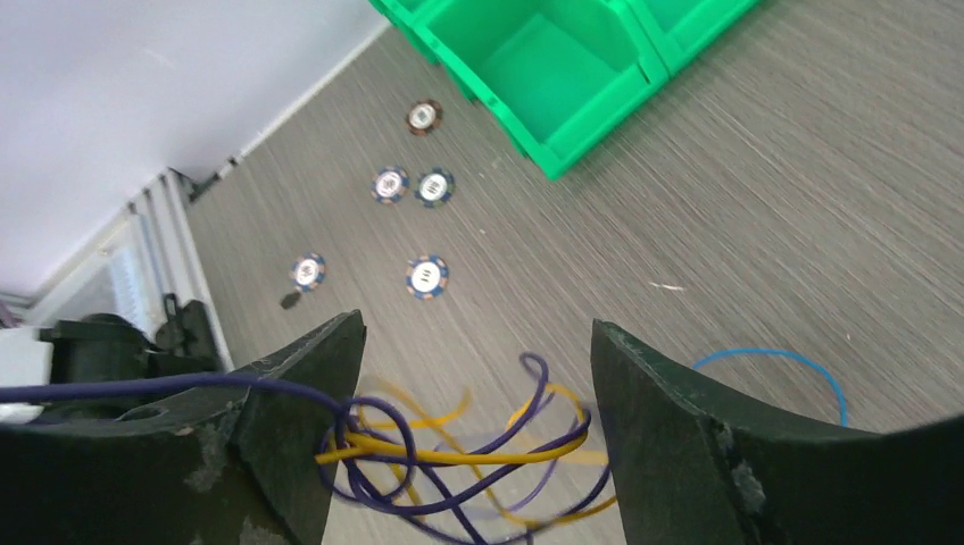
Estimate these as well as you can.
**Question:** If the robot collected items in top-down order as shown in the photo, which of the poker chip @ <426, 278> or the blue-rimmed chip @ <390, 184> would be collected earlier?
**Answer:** the blue-rimmed chip

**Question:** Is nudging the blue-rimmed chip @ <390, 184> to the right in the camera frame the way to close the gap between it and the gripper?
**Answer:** yes

